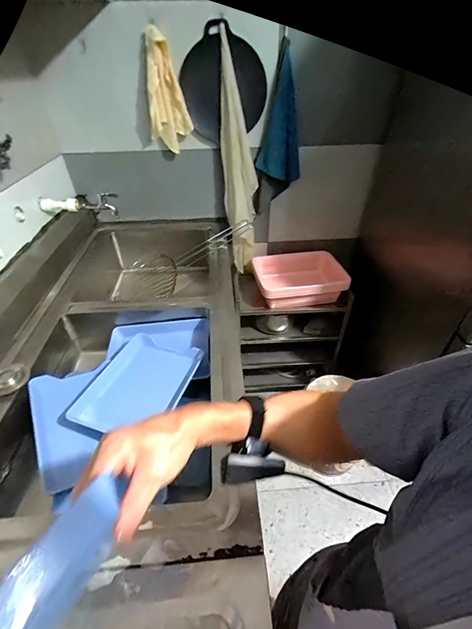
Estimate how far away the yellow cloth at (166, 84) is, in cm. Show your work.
Endpoints: (161, 32), (173, 153)
Physical span ≈ 39.5 cm
Span in pixels = √((173 − 161)² + (153 − 32)²) = 122 px
Focal length ≈ 300 px
Depth = focal length × physical span / span in pixels = 300 × 39.5 / 122 = 97.1 cm
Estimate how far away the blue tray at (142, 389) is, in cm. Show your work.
Endpoints: (64, 417), (202, 352)
Physical span ≈ 36.3 cm
Span in pixels = √((202 − 64)² + (417 − 352)²) = 153 px
Depth = focal length × physical span / span in pixels = 300 × 36.3 / 153 = 71.2 cm
